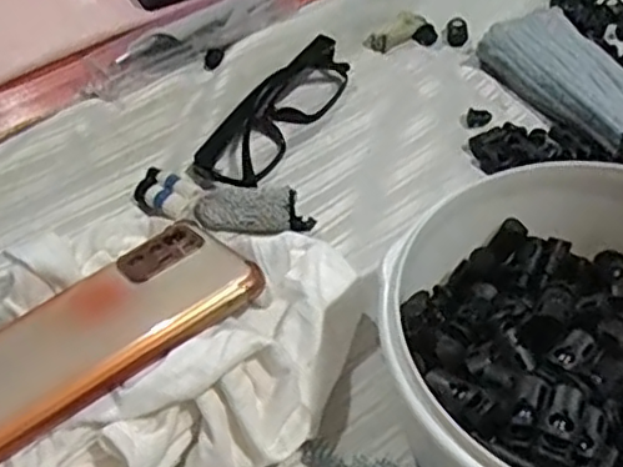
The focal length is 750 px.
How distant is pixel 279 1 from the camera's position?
0.536m

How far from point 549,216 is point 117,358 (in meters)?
0.200

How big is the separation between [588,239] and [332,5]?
0.276 m

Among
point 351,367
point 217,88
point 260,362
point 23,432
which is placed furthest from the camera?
point 217,88

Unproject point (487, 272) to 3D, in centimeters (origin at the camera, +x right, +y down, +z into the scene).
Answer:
(7.7, 1.8, 33.9)

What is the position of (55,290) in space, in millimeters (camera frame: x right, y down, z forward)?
(-126, 28, 357)

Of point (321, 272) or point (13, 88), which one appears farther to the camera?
point (13, 88)

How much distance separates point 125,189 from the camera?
17.31 inches

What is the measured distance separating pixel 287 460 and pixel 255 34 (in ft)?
1.023

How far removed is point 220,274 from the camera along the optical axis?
1.099ft

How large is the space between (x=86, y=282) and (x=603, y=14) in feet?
1.302

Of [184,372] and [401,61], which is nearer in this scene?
[184,372]

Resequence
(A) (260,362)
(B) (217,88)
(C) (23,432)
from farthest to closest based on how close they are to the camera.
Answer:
(B) (217,88) → (A) (260,362) → (C) (23,432)

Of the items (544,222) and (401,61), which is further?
(401,61)

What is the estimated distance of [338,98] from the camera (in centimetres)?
49.3

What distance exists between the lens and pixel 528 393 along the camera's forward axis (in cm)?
26.5

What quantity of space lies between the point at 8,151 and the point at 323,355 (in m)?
0.250

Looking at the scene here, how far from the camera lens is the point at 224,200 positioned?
0.416 m

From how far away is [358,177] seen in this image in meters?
0.440

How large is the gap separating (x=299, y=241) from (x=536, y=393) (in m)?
0.158

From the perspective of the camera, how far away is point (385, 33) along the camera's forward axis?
520 millimetres

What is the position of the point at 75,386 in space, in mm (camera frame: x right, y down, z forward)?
(-97, 63, 298)

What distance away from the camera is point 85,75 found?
0.527m
